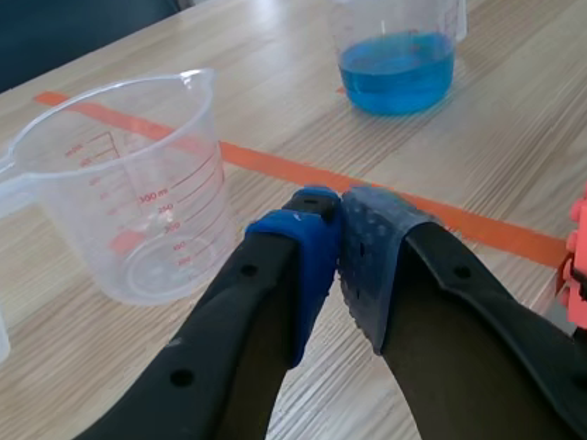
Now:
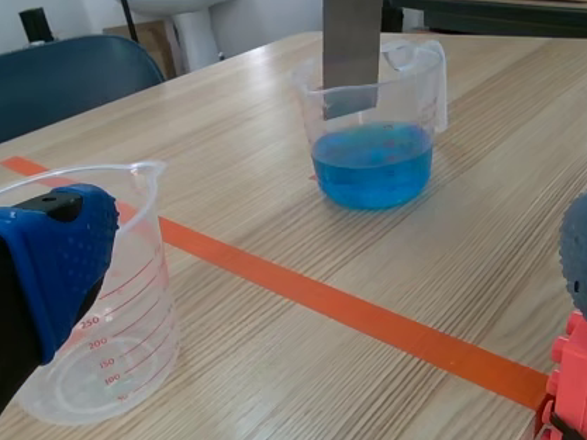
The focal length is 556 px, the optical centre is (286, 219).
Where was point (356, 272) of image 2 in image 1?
[388, 169]
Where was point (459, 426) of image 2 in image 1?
hidden
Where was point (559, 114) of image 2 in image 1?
[577, 16]
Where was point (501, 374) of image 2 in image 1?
[526, 243]
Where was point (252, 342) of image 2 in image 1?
hidden
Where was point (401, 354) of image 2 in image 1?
hidden
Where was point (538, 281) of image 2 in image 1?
[558, 166]
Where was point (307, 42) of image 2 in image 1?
out of view
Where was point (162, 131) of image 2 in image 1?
[186, 58]
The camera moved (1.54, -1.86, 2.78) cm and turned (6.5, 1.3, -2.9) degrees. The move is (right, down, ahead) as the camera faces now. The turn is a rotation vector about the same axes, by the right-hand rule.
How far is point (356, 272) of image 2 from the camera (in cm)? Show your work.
Same point in image 1: (388, 169)
Lens distortion: small
Corrected for the turn = (388, 169) rotated by (-6.5, -1.3, 2.9) degrees = (375, 237)
Disparity in y = 237 − 272 = -35 px
Pixels from centre = 237 − 219 = 18 px
Depth = (focal length × move down − pixels from centre × move ahead) / disparity = (556 × (-1.86) − 18 × 2.78) / (-35) = (-1034.16 − 50.04) / (-35) = -1084.2 / (-35) = 31.0 cm
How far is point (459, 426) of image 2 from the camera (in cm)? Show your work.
Same point in image 1: hidden, so can't triangulate
Estimated depth ≈ 20.6 cm
